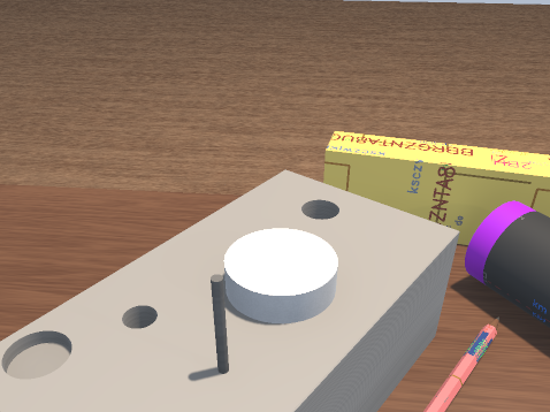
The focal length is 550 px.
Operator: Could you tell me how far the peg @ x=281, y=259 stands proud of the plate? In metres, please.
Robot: 0.015
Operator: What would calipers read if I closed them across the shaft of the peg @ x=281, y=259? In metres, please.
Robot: 0.050
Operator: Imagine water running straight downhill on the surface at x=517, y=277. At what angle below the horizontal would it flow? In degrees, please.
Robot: 81
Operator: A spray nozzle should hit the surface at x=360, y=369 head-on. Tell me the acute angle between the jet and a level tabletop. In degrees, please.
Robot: 0
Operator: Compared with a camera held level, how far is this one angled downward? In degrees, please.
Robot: 31
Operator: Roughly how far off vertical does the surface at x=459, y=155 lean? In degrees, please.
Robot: 90
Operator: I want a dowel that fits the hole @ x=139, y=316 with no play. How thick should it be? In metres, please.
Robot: 0.015
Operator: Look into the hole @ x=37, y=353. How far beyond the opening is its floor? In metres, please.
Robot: 0.007
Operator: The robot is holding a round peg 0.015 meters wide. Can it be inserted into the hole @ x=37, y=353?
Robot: yes
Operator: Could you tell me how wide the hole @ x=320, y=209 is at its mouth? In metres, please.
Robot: 0.021
